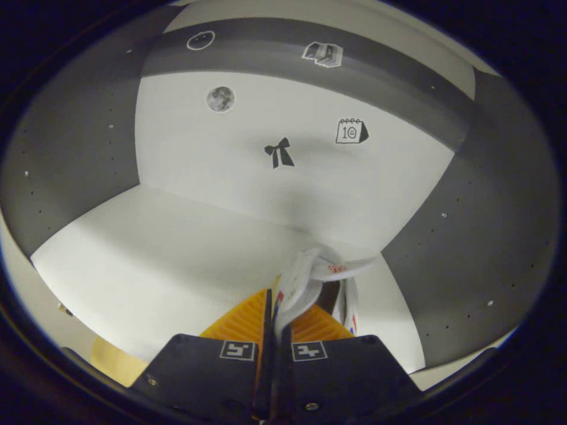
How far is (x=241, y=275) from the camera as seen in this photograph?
19.3 centimetres

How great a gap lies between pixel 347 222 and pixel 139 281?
11.78 inches

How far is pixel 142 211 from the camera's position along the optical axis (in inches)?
9.33

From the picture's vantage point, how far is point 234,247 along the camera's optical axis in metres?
0.234

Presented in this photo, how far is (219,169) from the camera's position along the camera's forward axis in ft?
0.868

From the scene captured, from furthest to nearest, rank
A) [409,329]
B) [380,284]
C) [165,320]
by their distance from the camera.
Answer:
[380,284] → [409,329] → [165,320]

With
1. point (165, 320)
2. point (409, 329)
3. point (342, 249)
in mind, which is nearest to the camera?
point (165, 320)

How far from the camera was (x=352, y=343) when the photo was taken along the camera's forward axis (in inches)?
2.44

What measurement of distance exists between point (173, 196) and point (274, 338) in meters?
0.313

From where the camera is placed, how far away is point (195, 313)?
0.430ft

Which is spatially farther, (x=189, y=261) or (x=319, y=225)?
(x=319, y=225)

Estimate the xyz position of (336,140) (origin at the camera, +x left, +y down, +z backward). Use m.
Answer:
(-0.067, -0.103, -0.214)

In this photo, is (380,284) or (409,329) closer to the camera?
(409,329)

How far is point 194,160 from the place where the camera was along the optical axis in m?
0.258

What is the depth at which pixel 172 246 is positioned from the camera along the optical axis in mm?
198

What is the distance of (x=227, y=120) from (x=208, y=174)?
0.102 m

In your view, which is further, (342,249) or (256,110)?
(342,249)

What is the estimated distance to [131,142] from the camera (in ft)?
0.726

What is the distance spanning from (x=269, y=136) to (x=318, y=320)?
0.229 metres

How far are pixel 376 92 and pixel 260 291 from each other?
27.2 centimetres

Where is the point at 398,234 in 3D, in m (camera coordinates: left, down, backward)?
(-0.202, 0.041, -0.285)

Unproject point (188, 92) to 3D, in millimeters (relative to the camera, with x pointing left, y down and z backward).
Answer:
(128, -189, -184)

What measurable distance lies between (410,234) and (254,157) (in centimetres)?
27.5
